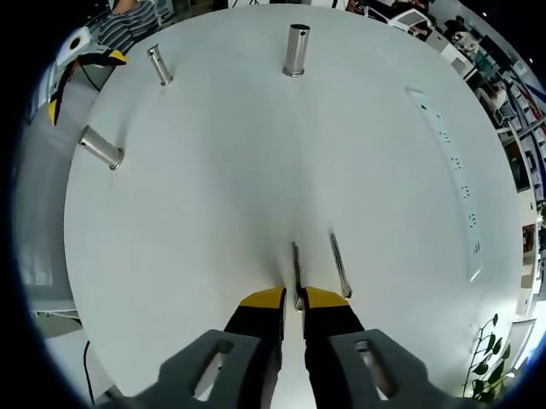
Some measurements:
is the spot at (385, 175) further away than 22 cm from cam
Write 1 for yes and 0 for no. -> 0
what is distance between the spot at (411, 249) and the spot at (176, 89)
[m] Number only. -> 0.303
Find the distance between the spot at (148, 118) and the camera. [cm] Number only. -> 14.3
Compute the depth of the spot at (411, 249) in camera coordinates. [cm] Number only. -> 13.2
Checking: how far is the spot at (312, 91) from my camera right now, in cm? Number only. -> 15.8
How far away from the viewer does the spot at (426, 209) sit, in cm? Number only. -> 14.1
